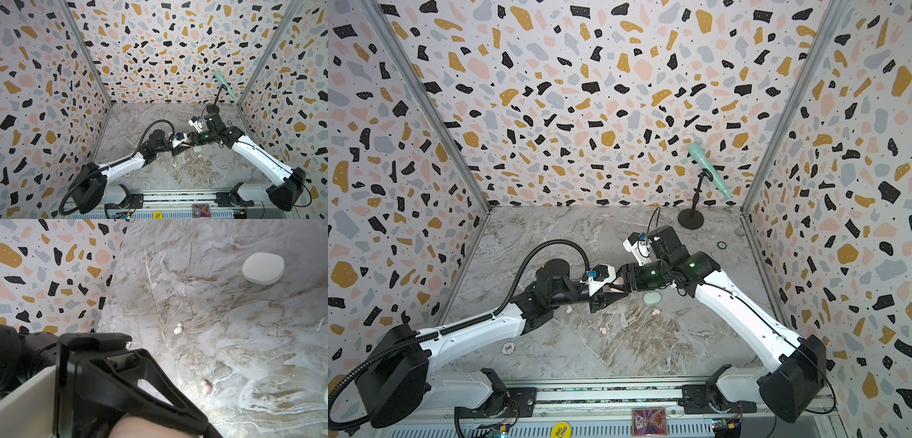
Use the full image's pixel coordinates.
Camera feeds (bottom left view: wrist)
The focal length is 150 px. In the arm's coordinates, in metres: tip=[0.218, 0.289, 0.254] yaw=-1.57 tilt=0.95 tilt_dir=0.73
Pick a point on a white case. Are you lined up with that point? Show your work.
White case: pixel (263, 268)
Where the gripper would land if lowered straight down: (154, 431)
Offset right in the picture ≈ 0.055 m
Offset up in the picture ≈ 0.194 m
Picture right, in the arm's axes = (cos(yaw), sin(yaw)) = (cos(-1.57), sin(-1.57)) = (0.001, -1.000)
Picture up, in the arm's axes = (-sin(yaw), cos(yaw)) = (1.000, 0.001)
Move = offset right · picture right + offset up · picture up = 0.055 · (0.001, -1.000) + 0.194 · (1.000, 0.001) = (0.194, -0.055) m
Goal = tip + move = (0.218, 0.289) + (0.194, -0.055) = (0.412, 0.234) m
Distance to move = √(0.194² + (-0.055)²) = 0.202 m
Lined up (within 0.02 m)? 0.202 ≥ 0.02, so no
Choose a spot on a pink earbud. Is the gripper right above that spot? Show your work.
Pink earbud: pixel (205, 388)
Where the gripper would land if lowered straight down: (154, 431)
Offset right in the picture ≈ -0.065 m (measured parallel to the ground, though from here the point appears right of the landing spot)
Offset up in the picture ≈ 0.008 m
Picture right, in the arm's axes = (cos(yaw), sin(yaw)) = (cos(-1.57), sin(-1.57)) = (0.001, -1.000)
Picture up, in the arm's axes = (-sin(yaw), cos(yaw)) = (1.000, 0.001)
Move = offset right · picture right + offset up · picture up = -0.065 · (0.001, -1.000) + 0.008 · (1.000, 0.001) = (0.008, 0.065) m
Goal = tip + move = (0.218, 0.289) + (0.008, 0.065) = (0.226, 0.354) m
Distance to move = √(0.008² + 0.065²) = 0.065 m
Lined up (within 0.02 m)? 0.065 ≥ 0.02, so no
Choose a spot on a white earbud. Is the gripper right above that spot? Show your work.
White earbud: pixel (178, 329)
Where the gripper would land if lowered straight down: (154, 431)
Offset right in the picture ≈ -0.121 m (measured parallel to the ground, though from here the point appears right of the landing spot)
Offset up in the picture ≈ 0.134 m
Picture right, in the arm's axes = (cos(yaw), sin(yaw)) = (cos(-1.57), sin(-1.57)) = (0.001, -1.000)
Picture up, in the arm's axes = (-sin(yaw), cos(yaw)) = (1.000, 0.001)
Move = offset right · picture right + offset up · picture up = -0.121 · (0.001, -1.000) + 0.134 · (1.000, 0.001) = (0.134, 0.121) m
Goal = tip + move = (0.218, 0.289) + (0.134, 0.121) = (0.352, 0.410) m
Distance to move = √(0.134² + 0.121²) = 0.181 m
Lined up (within 0.02 m)? 0.181 ≥ 0.02, so no
